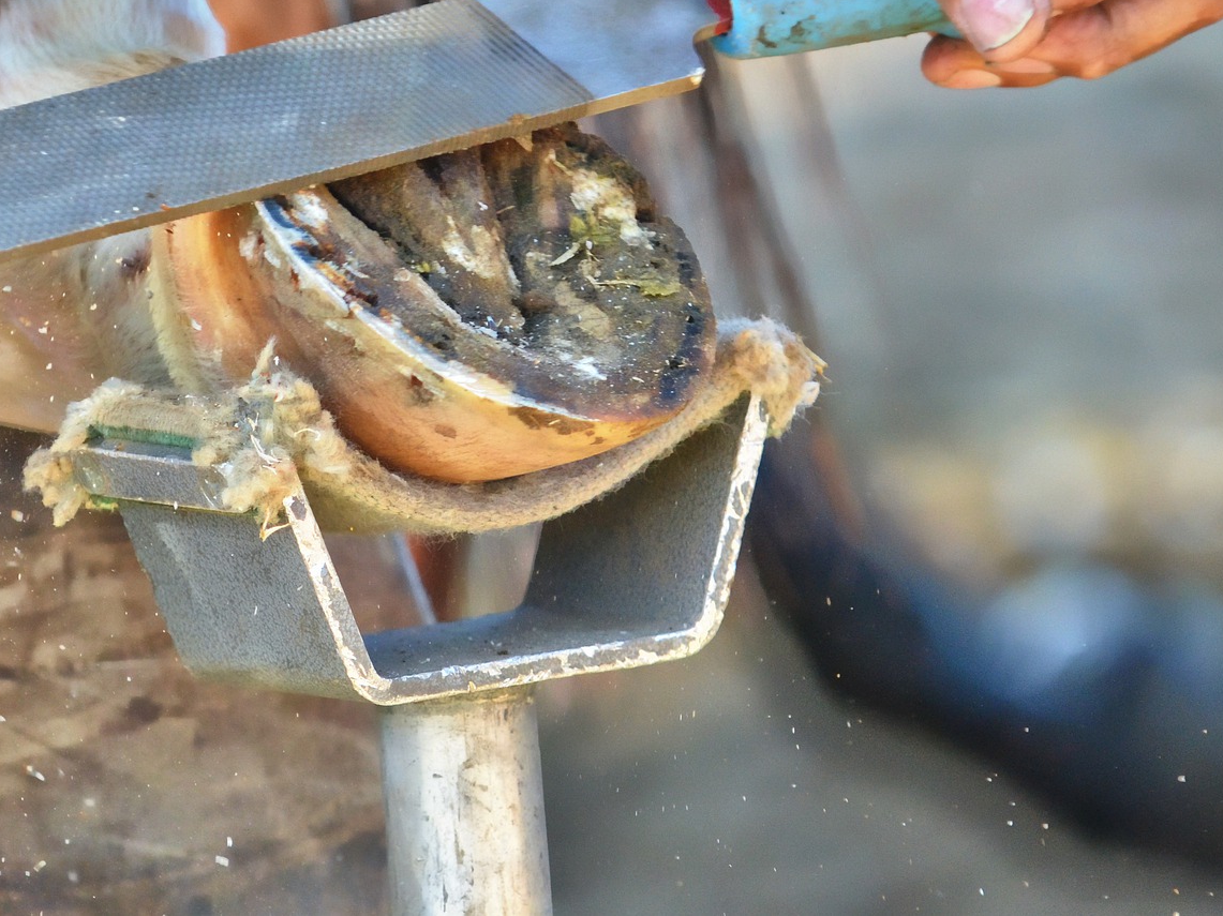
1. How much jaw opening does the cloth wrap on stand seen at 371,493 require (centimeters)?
4.5 centimeters.
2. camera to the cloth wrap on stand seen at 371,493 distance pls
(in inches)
26.4 inches.
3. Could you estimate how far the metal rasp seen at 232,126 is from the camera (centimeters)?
68.4 centimeters.
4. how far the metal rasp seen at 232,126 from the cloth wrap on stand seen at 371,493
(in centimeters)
9.7 centimeters.
